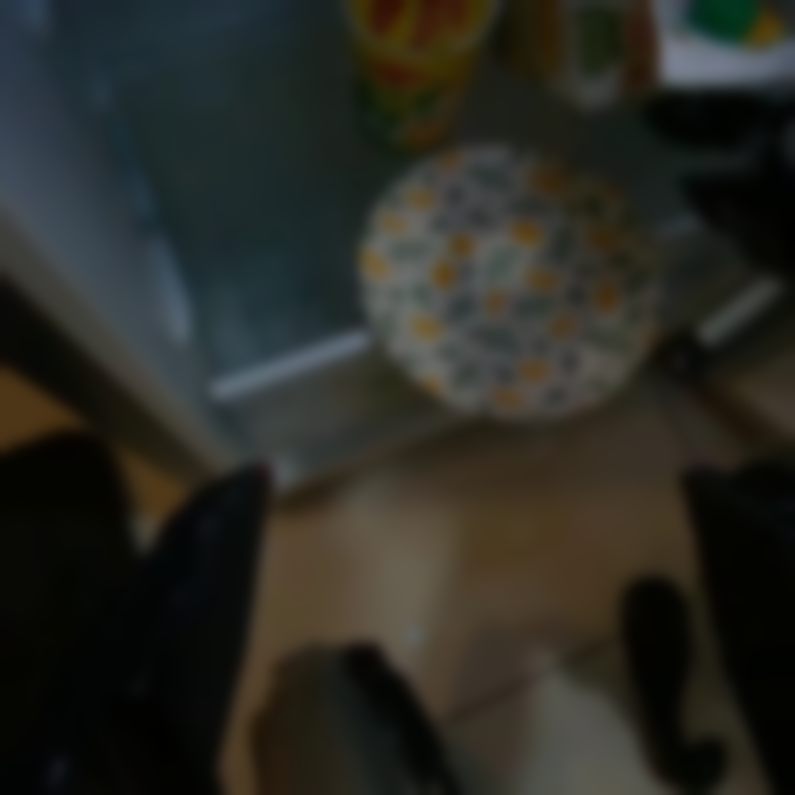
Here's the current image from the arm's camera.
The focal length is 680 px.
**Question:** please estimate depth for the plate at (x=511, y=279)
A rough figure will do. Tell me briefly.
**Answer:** Depth: 33 cm.

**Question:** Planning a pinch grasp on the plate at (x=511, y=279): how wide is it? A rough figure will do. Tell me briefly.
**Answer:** Just about 15 cm.

